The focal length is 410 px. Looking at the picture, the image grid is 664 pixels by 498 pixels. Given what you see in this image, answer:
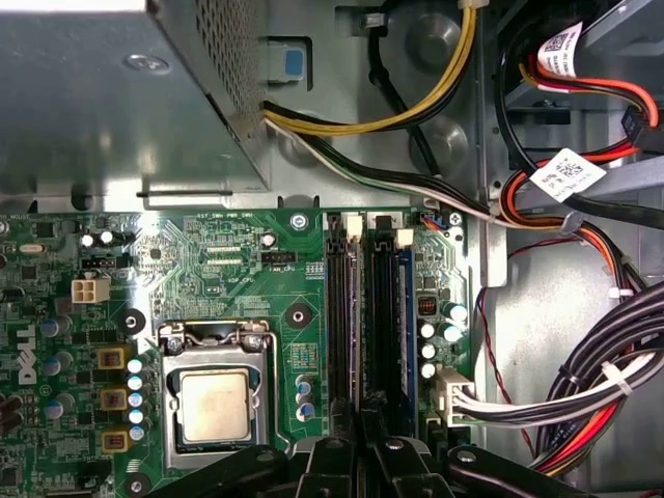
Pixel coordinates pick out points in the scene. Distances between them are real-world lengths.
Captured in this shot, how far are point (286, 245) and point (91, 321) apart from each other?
0.308 feet

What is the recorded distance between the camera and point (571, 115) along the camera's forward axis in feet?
0.664

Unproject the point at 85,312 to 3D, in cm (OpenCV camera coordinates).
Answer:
(-11.0, 2.6, 18.3)

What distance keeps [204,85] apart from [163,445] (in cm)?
17.1

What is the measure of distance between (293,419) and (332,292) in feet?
0.211

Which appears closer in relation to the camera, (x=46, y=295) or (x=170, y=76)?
(x=170, y=76)

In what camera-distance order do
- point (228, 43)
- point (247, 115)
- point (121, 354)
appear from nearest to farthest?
point (228, 43), point (247, 115), point (121, 354)

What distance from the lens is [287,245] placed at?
188 millimetres

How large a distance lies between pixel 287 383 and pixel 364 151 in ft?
0.379

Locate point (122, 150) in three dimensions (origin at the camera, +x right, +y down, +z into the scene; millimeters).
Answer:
(-56, -28, 111)

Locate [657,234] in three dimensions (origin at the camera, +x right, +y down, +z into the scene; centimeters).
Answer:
(12.4, -0.7, 15.4)

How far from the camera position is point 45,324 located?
17.6cm

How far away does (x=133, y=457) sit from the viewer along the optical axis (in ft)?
0.607

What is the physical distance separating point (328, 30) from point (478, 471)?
0.194 meters

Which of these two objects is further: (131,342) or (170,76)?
(131,342)

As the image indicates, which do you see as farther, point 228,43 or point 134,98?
point 228,43

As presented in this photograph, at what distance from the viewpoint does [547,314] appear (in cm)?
21.2

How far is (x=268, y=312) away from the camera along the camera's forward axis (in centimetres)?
18.8

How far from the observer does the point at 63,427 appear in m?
0.183

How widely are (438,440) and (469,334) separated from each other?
49mm

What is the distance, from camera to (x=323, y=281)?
18.9 cm

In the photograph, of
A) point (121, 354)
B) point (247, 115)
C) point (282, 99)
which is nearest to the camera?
point (247, 115)

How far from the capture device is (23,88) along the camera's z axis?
0.219 ft
